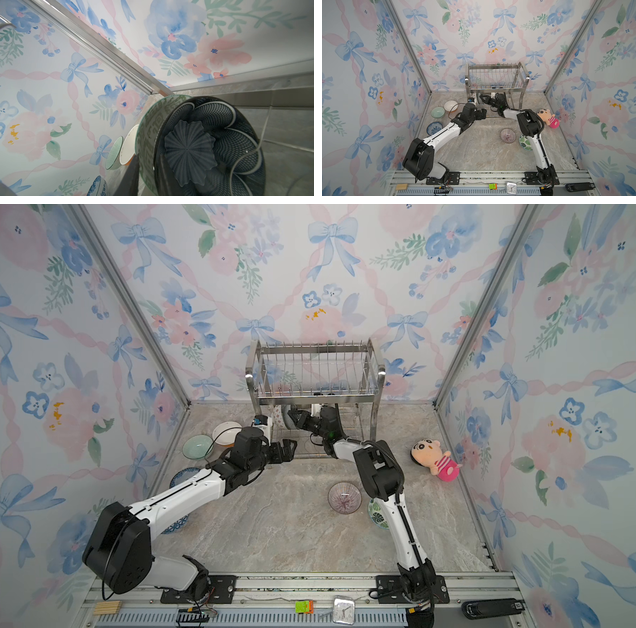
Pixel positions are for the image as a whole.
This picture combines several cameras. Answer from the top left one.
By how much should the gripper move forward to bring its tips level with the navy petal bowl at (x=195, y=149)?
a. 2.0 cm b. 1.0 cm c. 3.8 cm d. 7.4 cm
c. 3.8 cm
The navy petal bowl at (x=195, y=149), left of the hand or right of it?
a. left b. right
b. right
